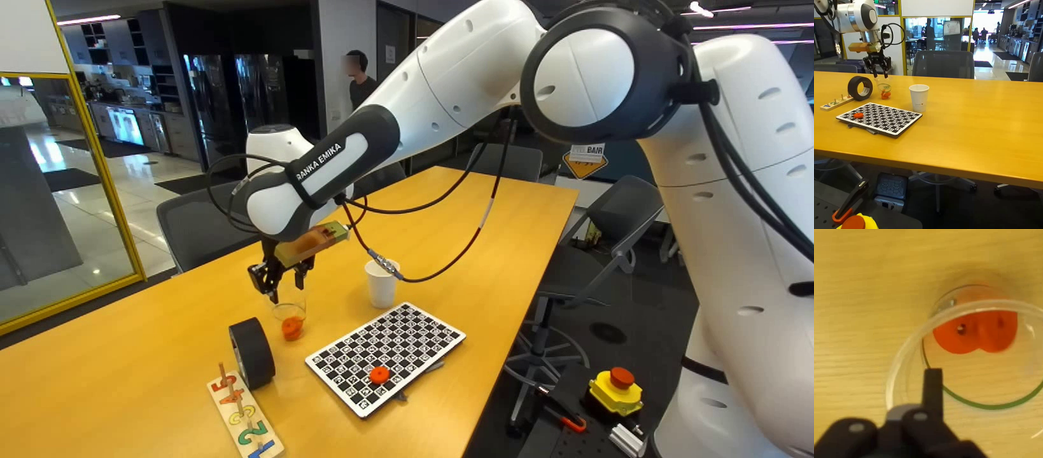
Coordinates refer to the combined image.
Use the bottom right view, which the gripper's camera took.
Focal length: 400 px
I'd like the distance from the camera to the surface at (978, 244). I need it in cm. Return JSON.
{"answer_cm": 25.7}
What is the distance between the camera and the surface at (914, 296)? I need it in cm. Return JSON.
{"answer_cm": 27.6}
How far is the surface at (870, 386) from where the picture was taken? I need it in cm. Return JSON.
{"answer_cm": 31.2}
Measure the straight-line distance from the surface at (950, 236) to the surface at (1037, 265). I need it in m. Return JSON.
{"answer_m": 0.060}
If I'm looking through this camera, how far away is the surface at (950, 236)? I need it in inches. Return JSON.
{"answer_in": 10.1}
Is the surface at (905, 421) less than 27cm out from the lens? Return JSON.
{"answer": true}
